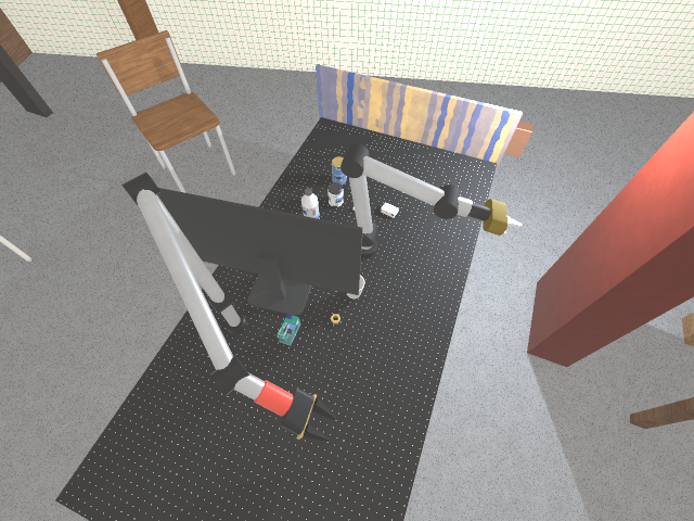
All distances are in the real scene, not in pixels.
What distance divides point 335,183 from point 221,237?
0.610m

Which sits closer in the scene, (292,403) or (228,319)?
(292,403)

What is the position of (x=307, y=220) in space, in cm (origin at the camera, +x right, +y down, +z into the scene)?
(-10.6, -10.6, 97.7)

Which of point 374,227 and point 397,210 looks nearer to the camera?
point 374,227

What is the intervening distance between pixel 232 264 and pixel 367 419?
0.702 meters

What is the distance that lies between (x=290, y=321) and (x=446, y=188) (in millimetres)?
688

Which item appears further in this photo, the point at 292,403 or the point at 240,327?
the point at 240,327

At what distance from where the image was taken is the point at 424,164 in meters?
1.792

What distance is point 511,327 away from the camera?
6.802 feet

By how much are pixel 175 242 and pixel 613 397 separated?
85.64 inches

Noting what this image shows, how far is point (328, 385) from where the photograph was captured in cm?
122.8

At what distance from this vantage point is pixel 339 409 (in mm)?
1188

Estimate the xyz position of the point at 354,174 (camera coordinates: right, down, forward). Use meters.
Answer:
(0.022, -0.267, 1.130)

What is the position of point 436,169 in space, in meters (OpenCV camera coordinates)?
(0.435, -0.441, 1.772)

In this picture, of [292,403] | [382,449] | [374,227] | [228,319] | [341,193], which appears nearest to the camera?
[292,403]

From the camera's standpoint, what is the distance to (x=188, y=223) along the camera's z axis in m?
1.140

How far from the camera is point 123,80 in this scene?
2187 mm

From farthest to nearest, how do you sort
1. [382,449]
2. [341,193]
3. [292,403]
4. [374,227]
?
[341,193], [374,227], [382,449], [292,403]

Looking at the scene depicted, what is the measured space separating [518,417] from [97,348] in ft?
7.416

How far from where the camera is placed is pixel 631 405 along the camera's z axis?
6.070ft

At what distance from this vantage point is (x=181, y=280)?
78.7 cm

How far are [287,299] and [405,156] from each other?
0.945m

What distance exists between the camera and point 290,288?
1.415 m
